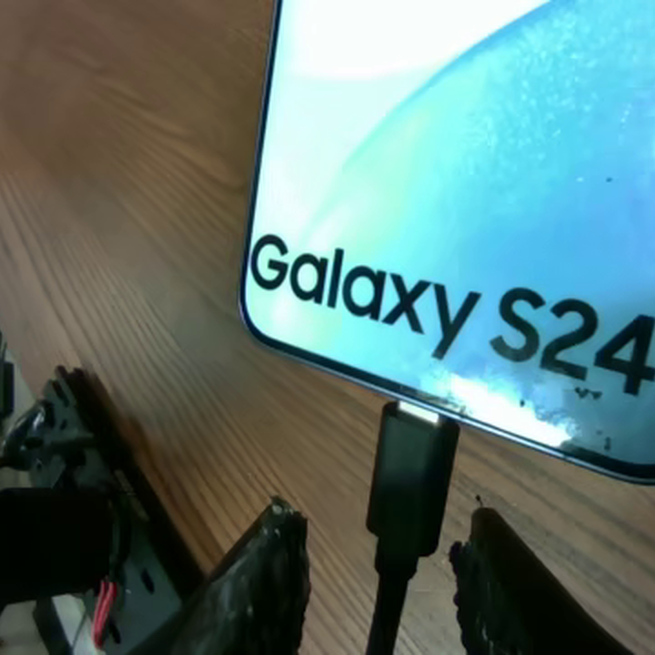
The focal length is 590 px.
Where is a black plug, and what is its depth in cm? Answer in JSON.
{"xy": [419, 435], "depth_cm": 8.7}
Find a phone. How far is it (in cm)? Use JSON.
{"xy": [532, 153], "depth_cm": 7.1}
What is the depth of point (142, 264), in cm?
46.0
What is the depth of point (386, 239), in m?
0.083
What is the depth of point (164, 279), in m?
0.441
